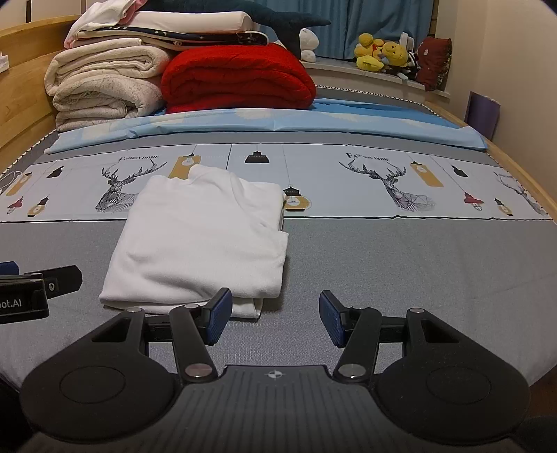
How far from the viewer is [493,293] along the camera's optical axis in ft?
1.05

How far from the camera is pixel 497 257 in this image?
15.06 inches

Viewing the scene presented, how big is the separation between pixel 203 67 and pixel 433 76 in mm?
1339

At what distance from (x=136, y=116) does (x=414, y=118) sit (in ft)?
3.83

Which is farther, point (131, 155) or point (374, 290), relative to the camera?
point (131, 155)

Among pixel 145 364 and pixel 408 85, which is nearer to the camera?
pixel 145 364

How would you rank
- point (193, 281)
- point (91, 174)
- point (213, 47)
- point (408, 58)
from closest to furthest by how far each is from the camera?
point (193, 281)
point (91, 174)
point (213, 47)
point (408, 58)

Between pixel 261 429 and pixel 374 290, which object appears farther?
pixel 374 290

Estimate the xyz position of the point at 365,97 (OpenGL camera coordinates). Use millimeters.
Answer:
(466, 706, -1176)

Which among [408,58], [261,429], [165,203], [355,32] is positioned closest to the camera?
[261,429]

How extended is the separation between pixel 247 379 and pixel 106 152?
2.688 ft

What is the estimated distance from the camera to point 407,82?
1.24 meters

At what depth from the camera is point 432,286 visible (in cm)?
33.6

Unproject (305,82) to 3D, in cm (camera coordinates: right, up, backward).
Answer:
(10.6, 55.0, -83.9)

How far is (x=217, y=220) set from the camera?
1.201 feet

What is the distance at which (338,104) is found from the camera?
102.6 centimetres

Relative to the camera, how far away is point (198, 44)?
0.78 meters

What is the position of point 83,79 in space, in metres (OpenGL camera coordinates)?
(-0.764, 0.605, -0.684)

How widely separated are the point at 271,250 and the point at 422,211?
0.35 m

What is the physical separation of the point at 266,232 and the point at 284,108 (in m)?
0.72

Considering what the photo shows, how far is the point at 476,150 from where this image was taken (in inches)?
33.10

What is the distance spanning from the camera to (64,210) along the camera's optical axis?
0.43m

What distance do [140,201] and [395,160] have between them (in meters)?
0.63
